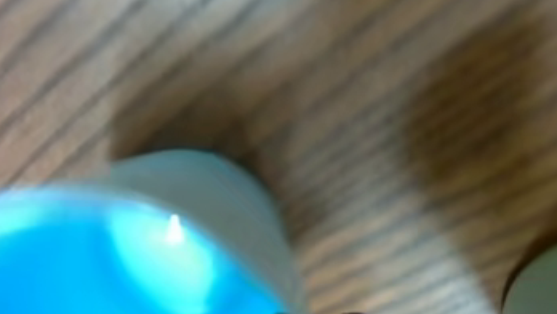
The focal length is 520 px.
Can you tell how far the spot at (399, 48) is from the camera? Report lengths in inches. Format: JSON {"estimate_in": 5.3}
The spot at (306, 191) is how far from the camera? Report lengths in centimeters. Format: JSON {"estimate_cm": 15.5}
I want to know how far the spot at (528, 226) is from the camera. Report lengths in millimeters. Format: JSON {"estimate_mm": 153}
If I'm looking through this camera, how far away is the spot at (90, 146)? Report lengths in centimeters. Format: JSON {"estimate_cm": 15.5}
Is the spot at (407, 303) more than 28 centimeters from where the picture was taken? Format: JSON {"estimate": false}
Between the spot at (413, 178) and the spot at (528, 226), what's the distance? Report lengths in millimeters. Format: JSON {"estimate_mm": 40}
